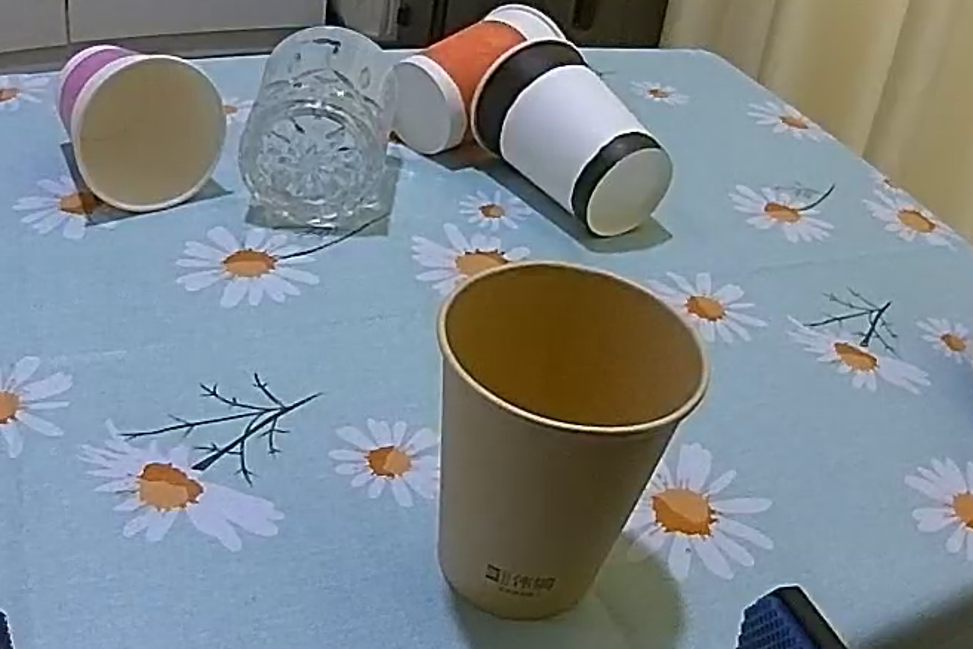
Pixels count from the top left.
Input: Were this image turned on its side counterclockwise, would the orange cup located at (458,80) be shown below or above the pink-based cup located at (141,126)?
Output: above
Input: Swinging the camera right or left would put the pink-based cup located at (141,126) farther from the centre of view. Which is it?
Output: right
Input: If something moved straight from the lens to each object at the same pace, which trip, to the orange cup located at (458,80) or the brown paper cup located at (559,439), would be slower?
Output: the orange cup
